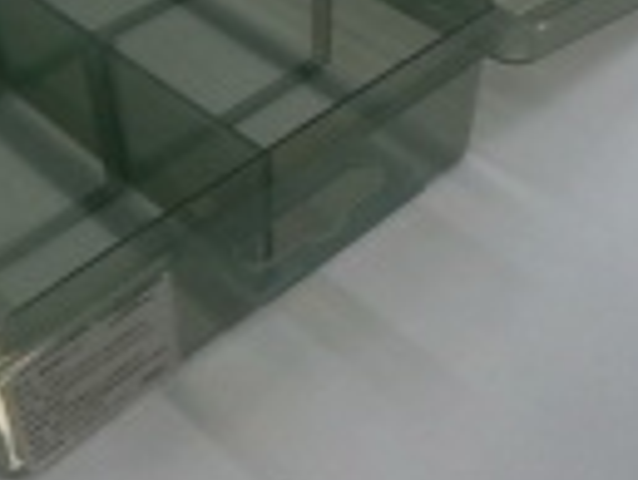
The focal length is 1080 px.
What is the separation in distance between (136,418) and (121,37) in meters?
0.118

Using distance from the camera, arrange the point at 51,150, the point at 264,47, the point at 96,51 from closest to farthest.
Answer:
the point at 96,51 < the point at 51,150 < the point at 264,47

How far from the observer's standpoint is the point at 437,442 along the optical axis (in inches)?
7.65

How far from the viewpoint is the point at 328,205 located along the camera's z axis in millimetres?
212

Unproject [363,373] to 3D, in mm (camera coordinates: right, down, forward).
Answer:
(8, 25, 206)

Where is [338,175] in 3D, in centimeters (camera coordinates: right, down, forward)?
(0.4, -1.2, 20.9)

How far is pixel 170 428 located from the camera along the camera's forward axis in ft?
0.645

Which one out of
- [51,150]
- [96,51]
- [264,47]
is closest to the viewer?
[96,51]

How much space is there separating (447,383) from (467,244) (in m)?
0.037

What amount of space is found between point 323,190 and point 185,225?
0.037 meters

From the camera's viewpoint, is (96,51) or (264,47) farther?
(264,47)

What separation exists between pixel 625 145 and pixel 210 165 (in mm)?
104

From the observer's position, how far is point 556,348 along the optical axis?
20.9 centimetres

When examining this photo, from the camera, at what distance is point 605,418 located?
7.81 inches

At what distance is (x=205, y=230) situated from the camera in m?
0.185

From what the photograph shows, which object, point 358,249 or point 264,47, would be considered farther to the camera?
point 264,47

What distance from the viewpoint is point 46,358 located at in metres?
0.172

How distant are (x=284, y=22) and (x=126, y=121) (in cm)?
6.8

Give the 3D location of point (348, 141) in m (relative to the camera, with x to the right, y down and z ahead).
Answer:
(0.005, -0.019, 0.204)

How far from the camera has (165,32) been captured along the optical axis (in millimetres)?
279

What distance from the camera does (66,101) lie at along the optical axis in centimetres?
23.8

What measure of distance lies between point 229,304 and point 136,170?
4.2 cm
